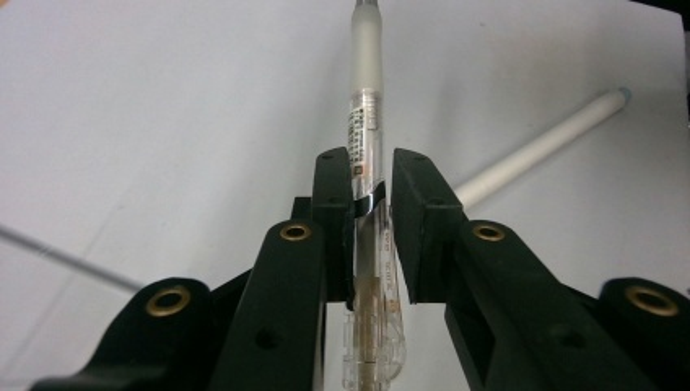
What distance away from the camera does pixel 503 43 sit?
0.795ft

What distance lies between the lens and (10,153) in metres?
0.219

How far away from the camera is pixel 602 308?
2.43 inches

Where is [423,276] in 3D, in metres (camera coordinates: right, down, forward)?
(0.019, 0.019, 0.085)

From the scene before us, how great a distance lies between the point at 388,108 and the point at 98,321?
0.644 feet

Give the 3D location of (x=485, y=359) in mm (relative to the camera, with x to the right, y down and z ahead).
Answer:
(27, 32, 68)

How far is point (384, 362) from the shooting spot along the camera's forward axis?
78 millimetres

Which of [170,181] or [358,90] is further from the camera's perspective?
[170,181]

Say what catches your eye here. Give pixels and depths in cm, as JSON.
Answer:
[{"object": "pen", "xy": [365, 153], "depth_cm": 9.5}]

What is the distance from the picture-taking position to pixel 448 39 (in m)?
0.246

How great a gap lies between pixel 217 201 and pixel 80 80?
14.6 cm

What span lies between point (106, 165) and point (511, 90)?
10.10 inches

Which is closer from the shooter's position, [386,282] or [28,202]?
[386,282]

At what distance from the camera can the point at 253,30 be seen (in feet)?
0.850

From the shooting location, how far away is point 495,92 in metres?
0.225

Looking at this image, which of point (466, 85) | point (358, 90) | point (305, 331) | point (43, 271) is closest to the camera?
point (305, 331)

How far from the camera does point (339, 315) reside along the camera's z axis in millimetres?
171

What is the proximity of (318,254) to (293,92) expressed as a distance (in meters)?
0.183
